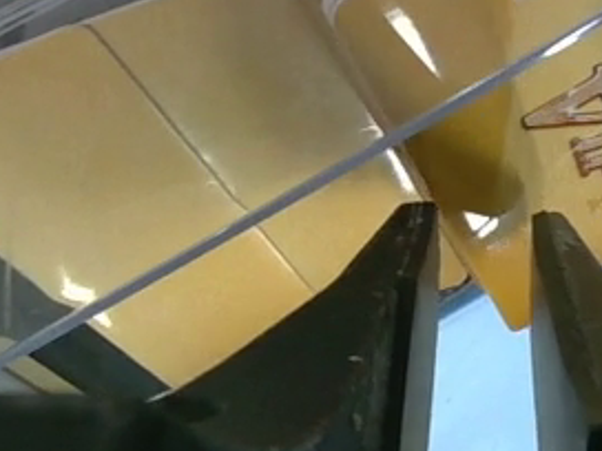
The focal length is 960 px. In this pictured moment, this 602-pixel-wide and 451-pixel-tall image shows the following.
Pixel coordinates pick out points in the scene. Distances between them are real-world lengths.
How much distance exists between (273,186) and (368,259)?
0.135ft

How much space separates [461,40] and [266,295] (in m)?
0.08

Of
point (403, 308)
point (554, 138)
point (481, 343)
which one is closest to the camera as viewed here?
point (403, 308)

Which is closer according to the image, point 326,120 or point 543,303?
point 543,303

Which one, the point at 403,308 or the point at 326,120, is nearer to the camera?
the point at 403,308

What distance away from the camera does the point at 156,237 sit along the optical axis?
6.43 inches

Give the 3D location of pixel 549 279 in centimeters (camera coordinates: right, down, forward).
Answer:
(3.1, 0.7, 11.7)

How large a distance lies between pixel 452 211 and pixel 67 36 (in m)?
0.06

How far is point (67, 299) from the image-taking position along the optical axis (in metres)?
0.17

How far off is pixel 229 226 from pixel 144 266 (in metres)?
0.02

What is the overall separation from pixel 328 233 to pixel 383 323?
0.234ft

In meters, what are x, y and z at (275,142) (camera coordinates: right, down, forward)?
(-0.003, -0.013, 0.151)

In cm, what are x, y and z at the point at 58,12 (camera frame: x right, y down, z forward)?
(-3.3, -3.0, 13.7)

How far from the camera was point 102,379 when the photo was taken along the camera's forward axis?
7.61 inches

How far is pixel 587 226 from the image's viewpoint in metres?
0.16

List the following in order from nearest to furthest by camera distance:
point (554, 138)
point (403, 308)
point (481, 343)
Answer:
point (403, 308)
point (554, 138)
point (481, 343)

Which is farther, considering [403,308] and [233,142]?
[233,142]

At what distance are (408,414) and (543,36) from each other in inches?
2.10

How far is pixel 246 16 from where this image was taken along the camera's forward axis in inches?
5.13

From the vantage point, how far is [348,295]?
0.357ft

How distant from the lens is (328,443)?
0.238 ft

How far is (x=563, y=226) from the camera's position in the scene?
13.3 cm

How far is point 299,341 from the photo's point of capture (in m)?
0.10
